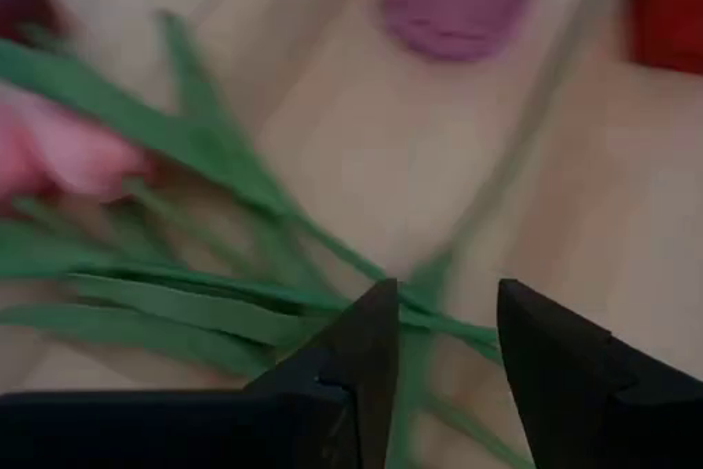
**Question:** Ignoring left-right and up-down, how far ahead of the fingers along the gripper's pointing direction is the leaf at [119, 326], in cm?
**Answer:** About 3.1 centimeters

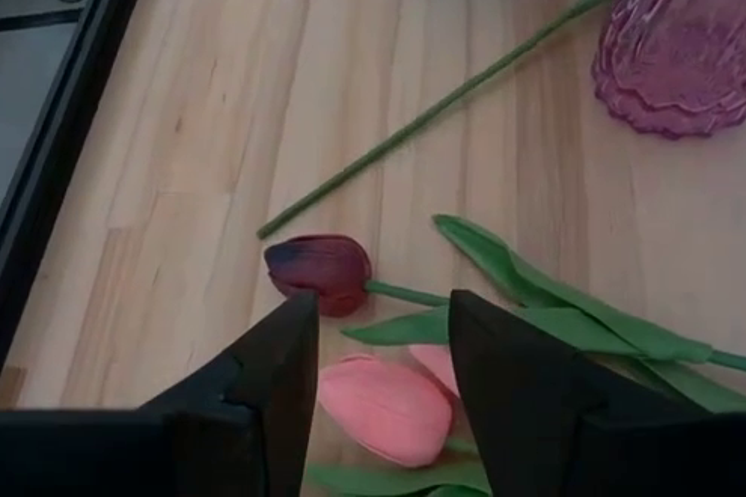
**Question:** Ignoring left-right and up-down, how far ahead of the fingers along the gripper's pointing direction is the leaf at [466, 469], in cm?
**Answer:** About 3.4 centimeters

